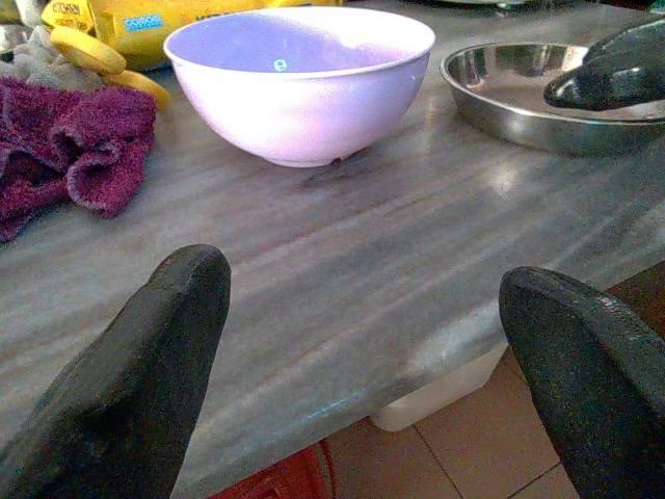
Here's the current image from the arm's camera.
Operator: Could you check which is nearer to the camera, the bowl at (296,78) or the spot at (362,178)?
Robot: the bowl at (296,78)
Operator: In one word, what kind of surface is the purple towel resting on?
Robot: Countertop
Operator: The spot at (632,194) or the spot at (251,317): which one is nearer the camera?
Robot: the spot at (251,317)
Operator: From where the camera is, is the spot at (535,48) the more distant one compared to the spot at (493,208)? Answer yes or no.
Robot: yes
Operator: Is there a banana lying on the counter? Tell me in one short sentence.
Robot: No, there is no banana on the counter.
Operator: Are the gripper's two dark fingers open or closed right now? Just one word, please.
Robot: Open
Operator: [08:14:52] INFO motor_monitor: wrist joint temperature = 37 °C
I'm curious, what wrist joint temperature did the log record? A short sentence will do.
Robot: The log recorded a wrist joint temperature of 37 °C.
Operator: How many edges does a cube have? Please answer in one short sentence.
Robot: A cube has twelve edges.
